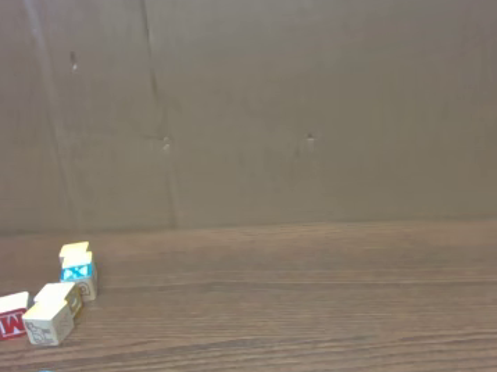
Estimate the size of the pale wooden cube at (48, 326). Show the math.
True span: about 4.1 cm
Opposite edges: (48, 300), (48, 344)
Span in pixels = 344 - 300 = 44 px
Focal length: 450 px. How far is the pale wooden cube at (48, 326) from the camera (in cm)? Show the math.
Depth = focal length * true span / span in pixels = 450 * 4.1 / 44 = 41.9 cm
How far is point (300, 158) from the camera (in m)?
0.599
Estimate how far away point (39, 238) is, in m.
0.644
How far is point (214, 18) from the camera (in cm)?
53.1
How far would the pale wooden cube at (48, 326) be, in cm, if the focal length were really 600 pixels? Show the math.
Depth = focal length * true span / span in pixels = 600 * 4.1 / 44 = 55.9 cm
